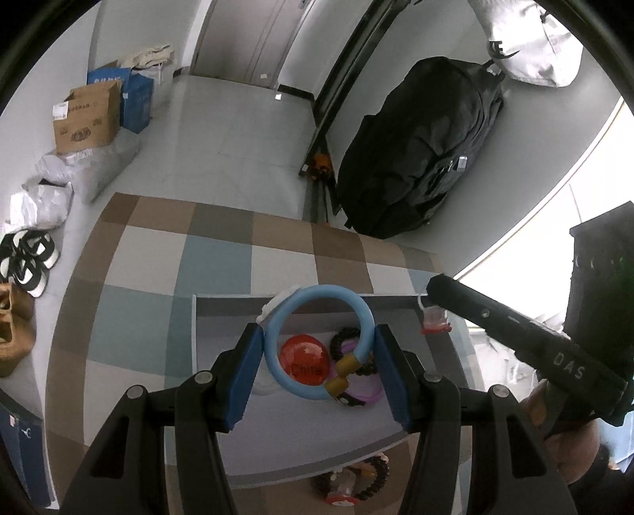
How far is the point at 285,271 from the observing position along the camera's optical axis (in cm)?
22.5

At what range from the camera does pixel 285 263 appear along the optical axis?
22.9cm

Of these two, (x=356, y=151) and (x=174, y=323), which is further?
(x=356, y=151)

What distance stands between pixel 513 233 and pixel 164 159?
1176 millimetres

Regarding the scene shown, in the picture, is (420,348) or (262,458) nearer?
(262,458)

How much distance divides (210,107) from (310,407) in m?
1.694

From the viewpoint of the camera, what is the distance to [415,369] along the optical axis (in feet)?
0.260

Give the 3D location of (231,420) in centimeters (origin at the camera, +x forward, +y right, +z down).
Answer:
(6.4, -2.7, 4.8)

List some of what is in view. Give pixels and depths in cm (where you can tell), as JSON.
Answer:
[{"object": "red disc", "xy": [303, 357], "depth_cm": 17.1}, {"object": "dark beaded bracelet", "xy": [345, 337]}, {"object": "grey tray", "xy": [222, 317], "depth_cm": 14.0}, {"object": "purple band", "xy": [369, 392]}, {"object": "light blue ring", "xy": [277, 317]}]

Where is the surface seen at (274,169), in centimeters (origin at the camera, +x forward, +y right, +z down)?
(104.6, -19.2, -46.4)

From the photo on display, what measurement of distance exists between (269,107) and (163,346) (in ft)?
6.106

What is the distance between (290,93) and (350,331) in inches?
94.25

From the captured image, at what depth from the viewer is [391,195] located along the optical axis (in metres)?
0.447

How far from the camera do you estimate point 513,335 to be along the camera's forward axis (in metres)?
0.083

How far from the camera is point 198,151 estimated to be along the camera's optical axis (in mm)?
920

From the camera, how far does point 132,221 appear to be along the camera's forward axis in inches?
7.03

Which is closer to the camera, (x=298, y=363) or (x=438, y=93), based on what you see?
(x=298, y=363)

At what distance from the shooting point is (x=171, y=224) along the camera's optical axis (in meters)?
0.197
